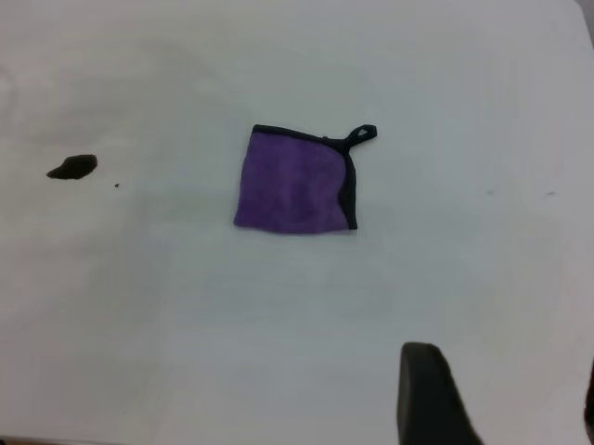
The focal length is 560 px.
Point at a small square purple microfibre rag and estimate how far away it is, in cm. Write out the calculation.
Location: (295, 181)
Opposite edges: (240, 179), (355, 179)
Size in the image = 355 - 240 = 115 px
Physical size ≈ 11.6 cm
Distance from the camera = focal length * physical size / size in the image = 560 * 11.6 / 115 = 56.5 cm
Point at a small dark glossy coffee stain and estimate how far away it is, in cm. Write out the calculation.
Location: (71, 168)
Opposite edges: (52, 169), (97, 165)
Size in the image = sqrt((97 - 52)^2 + (169 - 165)^2) = 45 px
Physical size ≈ 4.4 cm
Distance from the camera = focal length * physical size / size in the image = 560 * 4.4 / 45 = 54.8 cm
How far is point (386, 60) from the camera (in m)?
0.653
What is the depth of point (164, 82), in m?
0.638
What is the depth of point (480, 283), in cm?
51.3
